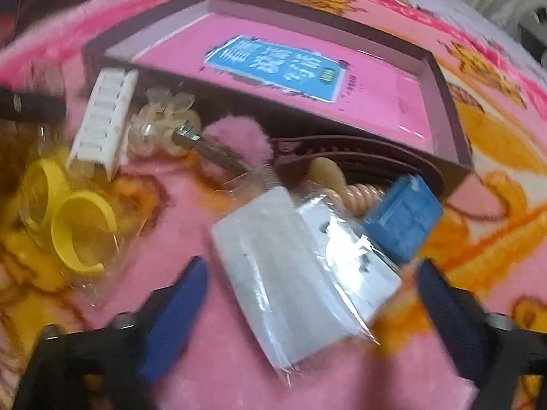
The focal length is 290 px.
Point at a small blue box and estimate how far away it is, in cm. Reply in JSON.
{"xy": [402, 219], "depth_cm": 14.3}
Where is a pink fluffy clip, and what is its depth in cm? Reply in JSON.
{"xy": [239, 138], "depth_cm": 14.9}
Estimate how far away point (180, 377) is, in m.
0.090
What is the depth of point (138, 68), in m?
0.153
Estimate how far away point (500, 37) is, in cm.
98.1
